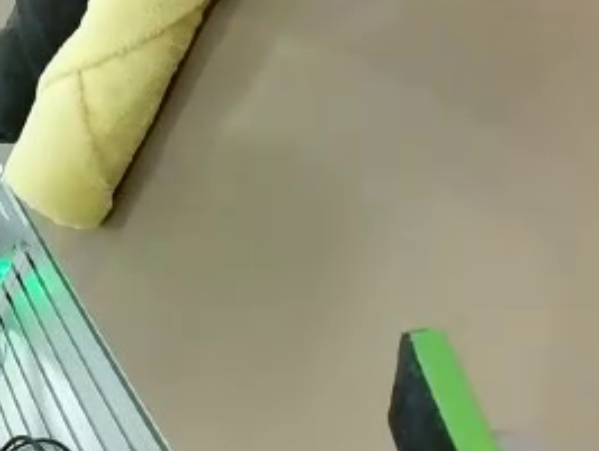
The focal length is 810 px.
> Between the spot at pixel x=178, y=99 and the spot at pixel x=272, y=142, which is at greater depth?
(A) the spot at pixel x=178, y=99
(B) the spot at pixel x=272, y=142
(A) the spot at pixel x=178, y=99
> The spot at pixel x=272, y=142 to the spot at pixel x=254, y=129, how far?
(A) 0.4 cm
(B) 2.0 cm
(C) 4.4 cm
(D) 0.9 cm
(B) 2.0 cm
> what is distance between the spot at pixel x=429, y=160 and the spot at pixel x=124, y=41
(A) 23.5 cm
(B) 91.9 cm
(C) 46.5 cm
(A) 23.5 cm
> If I'm looking through this camera, how far away is the spot at pixel x=467, y=317?
(A) 33.2 cm
(B) 18.6 cm
(C) 10.4 cm
(A) 33.2 cm
> Along the viewing direction, how far away is the spot at pixel x=463, y=241?
(A) 151.6 cm
(B) 34.6 cm
(C) 72.4 cm
(D) 16.5 cm
(B) 34.6 cm
> the depth at the spot at pixel x=254, y=129?
(A) 67.8 cm
(B) 32.3 cm
(C) 98.3 cm
(D) 46.8 cm
(D) 46.8 cm
> I'm checking: the spot at pixel x=429, y=160 further than 20 cm from the camera?
(A) Yes
(B) No
(A) Yes
> how far away is the spot at pixel x=124, y=41 from the camera in this shot
(A) 25.1 cm
(B) 50.5 cm
(B) 50.5 cm
